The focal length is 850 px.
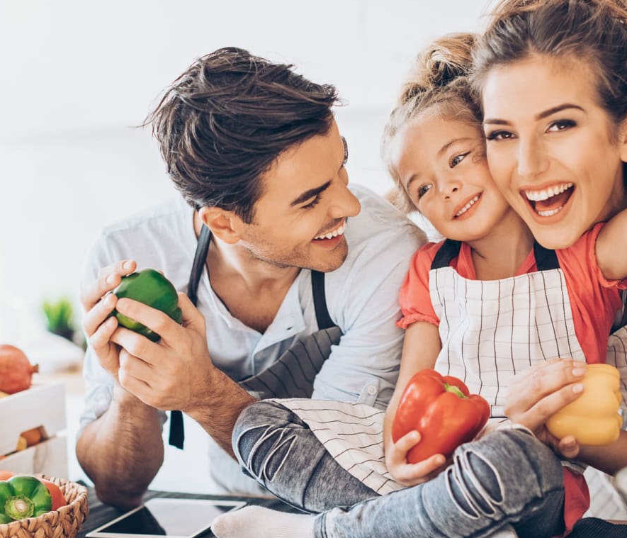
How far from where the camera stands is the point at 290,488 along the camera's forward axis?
3.89 ft

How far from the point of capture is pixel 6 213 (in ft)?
12.6

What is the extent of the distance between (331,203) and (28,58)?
2.02 meters

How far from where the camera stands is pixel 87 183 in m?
3.70

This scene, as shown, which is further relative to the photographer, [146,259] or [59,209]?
[59,209]

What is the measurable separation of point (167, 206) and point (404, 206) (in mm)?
485

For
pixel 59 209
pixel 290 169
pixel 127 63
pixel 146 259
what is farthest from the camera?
pixel 59 209

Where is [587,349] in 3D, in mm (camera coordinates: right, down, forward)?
(430, 127, 1323)

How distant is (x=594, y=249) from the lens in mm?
1297

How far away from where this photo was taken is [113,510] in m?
1.48

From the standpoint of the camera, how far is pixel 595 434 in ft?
3.53

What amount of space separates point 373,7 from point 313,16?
7.9 inches

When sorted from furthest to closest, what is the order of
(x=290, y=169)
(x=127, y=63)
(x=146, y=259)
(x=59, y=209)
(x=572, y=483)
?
(x=59, y=209) → (x=127, y=63) → (x=146, y=259) → (x=290, y=169) → (x=572, y=483)

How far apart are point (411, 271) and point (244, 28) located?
5.15ft

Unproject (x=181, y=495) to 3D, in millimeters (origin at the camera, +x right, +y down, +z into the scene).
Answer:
(-242, 416, 1550)

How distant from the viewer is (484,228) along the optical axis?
4.53 ft

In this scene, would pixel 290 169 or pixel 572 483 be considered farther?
pixel 290 169

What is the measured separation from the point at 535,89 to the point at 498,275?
1.13 ft

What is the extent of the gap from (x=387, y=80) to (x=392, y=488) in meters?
1.91

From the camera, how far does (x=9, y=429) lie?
1505mm

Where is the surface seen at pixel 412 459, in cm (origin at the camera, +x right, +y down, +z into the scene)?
(13, 25, 113)

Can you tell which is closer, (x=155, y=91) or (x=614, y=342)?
(x=614, y=342)

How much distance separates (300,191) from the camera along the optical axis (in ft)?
4.65
